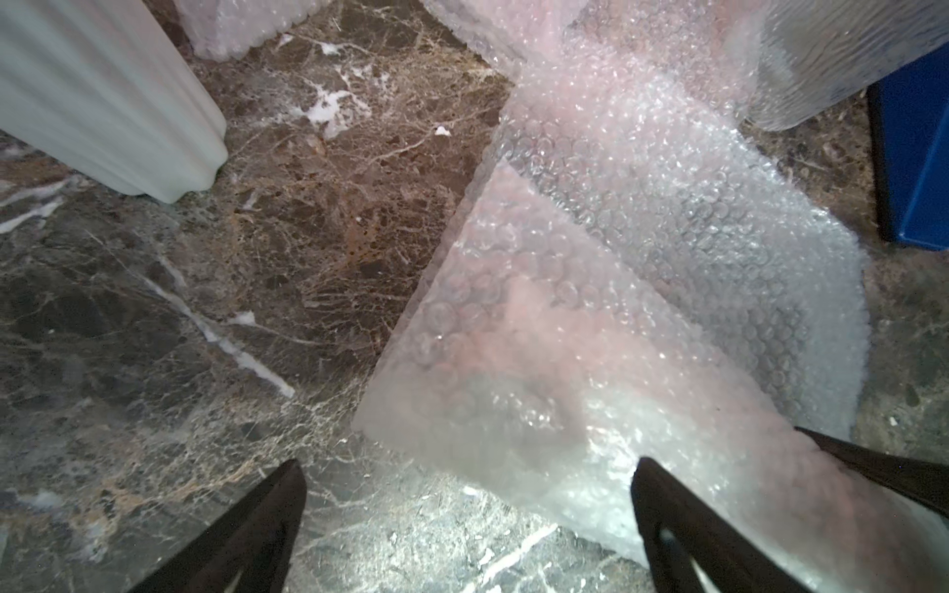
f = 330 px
Compute the lateral displacement of the bubble wrap at 225,25 from the center of the fingertips. Roughly is fine.
Answer: Left 13 cm.
In the tool frame, what's the up-or-down component of the offset to the bubble wrap at 225,25 from the tool axis? Roughly is fine.
Answer: Up 12 cm.
How far from the camera would you say the bubble wrap at 225,25 is? Roughly is fine.
Answer: 17 cm.
